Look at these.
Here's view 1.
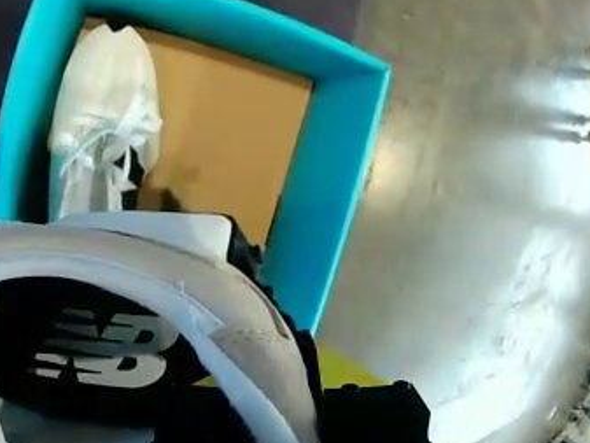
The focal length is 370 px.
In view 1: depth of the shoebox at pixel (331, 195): 0.4 m
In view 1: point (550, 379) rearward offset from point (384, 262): 2.2 m
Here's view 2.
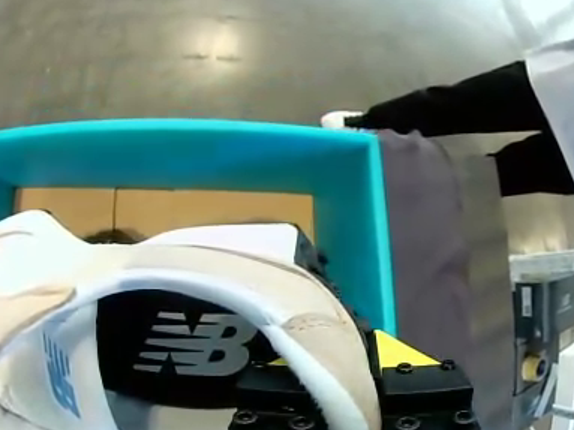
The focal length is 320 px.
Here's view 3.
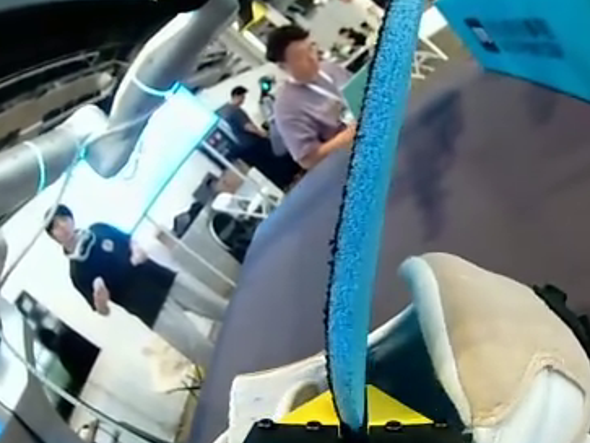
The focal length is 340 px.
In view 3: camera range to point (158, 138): 2.2 m
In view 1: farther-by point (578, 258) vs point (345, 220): 2.7 m
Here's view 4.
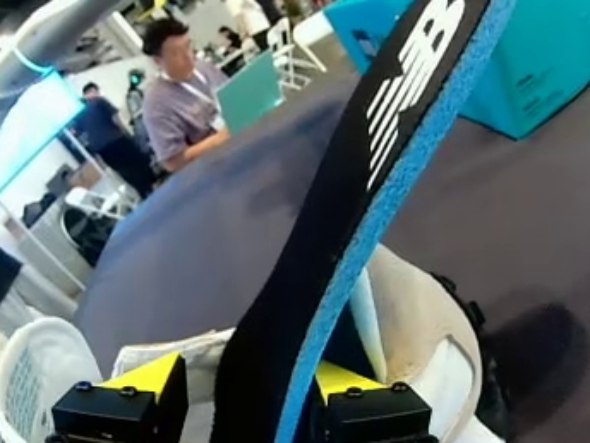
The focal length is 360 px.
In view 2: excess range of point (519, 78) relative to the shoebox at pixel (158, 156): 0.3 m
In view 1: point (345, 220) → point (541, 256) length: 2.9 m
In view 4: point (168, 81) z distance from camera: 1.5 m
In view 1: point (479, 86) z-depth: 1.7 m
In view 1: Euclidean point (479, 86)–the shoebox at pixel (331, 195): 1.7 m
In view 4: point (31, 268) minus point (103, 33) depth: -3.5 m
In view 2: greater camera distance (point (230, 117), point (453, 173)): point (230, 117)
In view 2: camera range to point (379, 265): 0.2 m
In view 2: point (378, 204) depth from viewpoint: 0.2 m
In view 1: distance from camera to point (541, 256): 2.5 m
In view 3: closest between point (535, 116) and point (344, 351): point (344, 351)
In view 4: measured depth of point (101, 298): 0.5 m
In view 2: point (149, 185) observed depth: 0.3 m
